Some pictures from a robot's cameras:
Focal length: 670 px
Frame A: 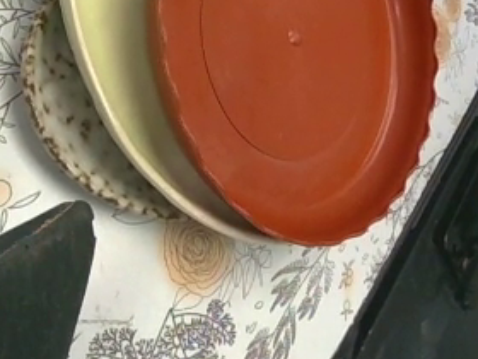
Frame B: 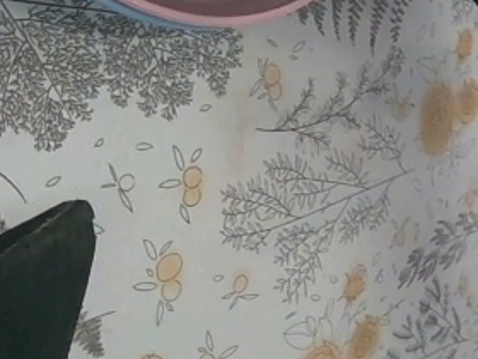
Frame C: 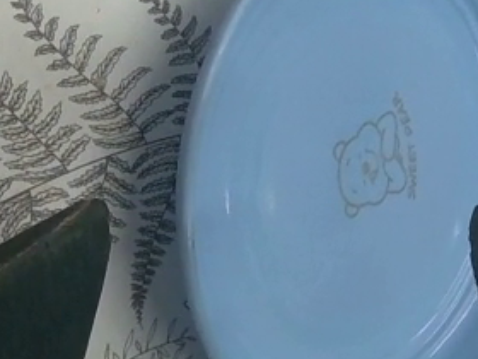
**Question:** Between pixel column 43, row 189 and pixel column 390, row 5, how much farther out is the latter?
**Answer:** 2.4 inches.

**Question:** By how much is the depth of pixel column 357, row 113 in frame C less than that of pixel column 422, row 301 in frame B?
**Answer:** 7.1 inches.

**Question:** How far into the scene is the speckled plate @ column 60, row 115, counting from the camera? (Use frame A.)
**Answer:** 8.8 inches.

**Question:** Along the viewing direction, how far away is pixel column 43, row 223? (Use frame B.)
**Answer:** 5.1 inches.

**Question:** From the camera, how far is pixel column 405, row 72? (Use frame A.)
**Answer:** 13.0 inches.

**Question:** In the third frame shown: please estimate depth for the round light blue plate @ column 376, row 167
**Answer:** 10.0 inches.

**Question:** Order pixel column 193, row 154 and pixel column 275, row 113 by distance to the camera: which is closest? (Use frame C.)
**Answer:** Pixel column 193, row 154.

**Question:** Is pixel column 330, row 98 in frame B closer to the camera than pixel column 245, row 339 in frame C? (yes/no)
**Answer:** No.

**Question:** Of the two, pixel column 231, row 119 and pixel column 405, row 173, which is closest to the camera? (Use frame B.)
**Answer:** Pixel column 231, row 119.

